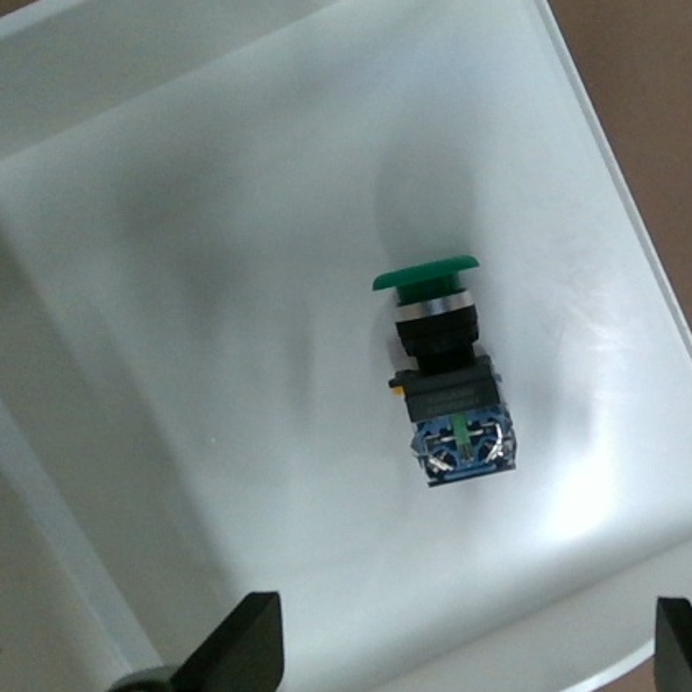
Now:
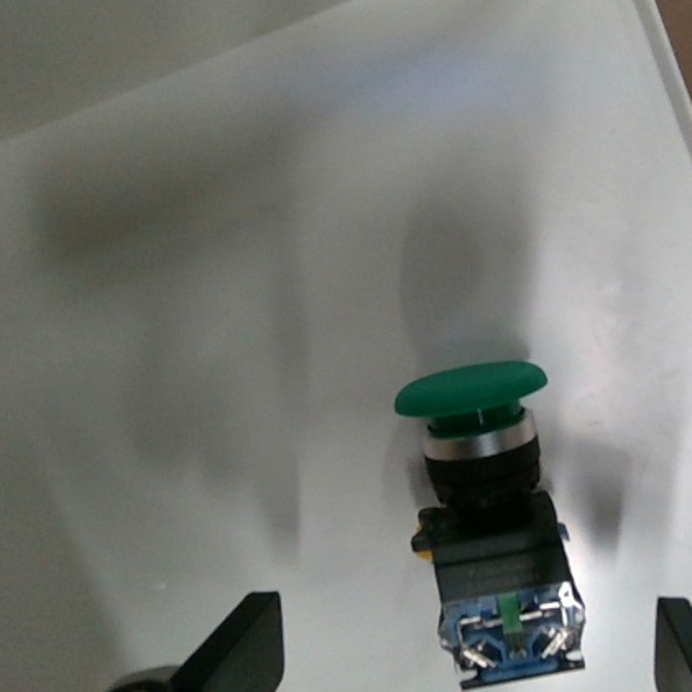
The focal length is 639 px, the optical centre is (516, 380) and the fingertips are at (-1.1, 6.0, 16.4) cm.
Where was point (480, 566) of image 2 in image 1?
[436, 395]
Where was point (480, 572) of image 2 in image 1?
[437, 399]
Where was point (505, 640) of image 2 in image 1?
[458, 450]
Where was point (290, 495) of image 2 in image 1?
[302, 364]
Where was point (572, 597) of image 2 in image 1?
[503, 415]
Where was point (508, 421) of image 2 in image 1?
[452, 292]
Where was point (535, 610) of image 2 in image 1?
[478, 428]
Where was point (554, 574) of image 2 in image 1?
[489, 399]
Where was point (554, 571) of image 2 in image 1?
[489, 396]
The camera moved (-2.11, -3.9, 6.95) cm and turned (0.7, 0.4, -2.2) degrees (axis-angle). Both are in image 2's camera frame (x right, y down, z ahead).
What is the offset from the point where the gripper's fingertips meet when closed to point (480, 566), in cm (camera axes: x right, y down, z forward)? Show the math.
In image 1: (436, 395)
Lens distortion: small
With the camera's turn undone = (436, 395) rotated by (-0.7, -0.4, 2.2) degrees = (431, 400)
Parallax in y = 400 - 566 = -166 px
Pixels from centre = 400 - 380 = 20 px
Depth = (focal length × move down - pixels from centre × move ahead) / parallax = (639 × (-3.9) - 20 × 6.95) / (-166) = (-2492.1 - 139) / (-166) = -2631.1 / (-166) = 15.8 cm
Right of the camera = (x - centre x) × depth / focal length = (480 - 516) × 15.8 / 639 = -0.9 cm
Down from the camera = (y - centre y) × depth / focal length = (566 - 380) × 15.8 / 639 = 4.6 cm
Offset = (right, down, depth) - fingertips = (-0.9, 4.6, 15.8) - (-1.1, 6.0, 16.4) = (0.2, -1.4, -0.6) cm
If I closed now, would that point be between the fingertips? maybe
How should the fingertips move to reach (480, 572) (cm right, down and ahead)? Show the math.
In image 1: (437, 399)
Lens distortion: small
With the camera's turn undone = (437, 399) rotated by (-0.7, -0.4, 2.2) degrees = (432, 404)
Parallax in y = 404 - 572 = -168 px
Pixels from centre = 404 - 380 = 24 px
Depth = (focal length × move down - pixels from centre × move ahead) / parallax = (639 × (-3.9) - 24 × 6.95) / (-168) = (-2492.1 - 166.8) / (-168) = -2658.9 / (-168) = 15.8 cm
Right of the camera = (x - centre x) × depth / focal length = (480 - 516) × 15.8 / 639 = -0.9 cm
Down from the camera = (y - centre y) × depth / focal length = (572 - 380) × 15.8 / 639 = 4.7 cm
Offset = (right, down, depth) - fingertips = (-0.9, 4.7, 15.8) - (-1.1, 6.0, 16.4) = (0.2, -1.3, -0.6) cm
If I closed now, would that point be between the fingertips? maybe
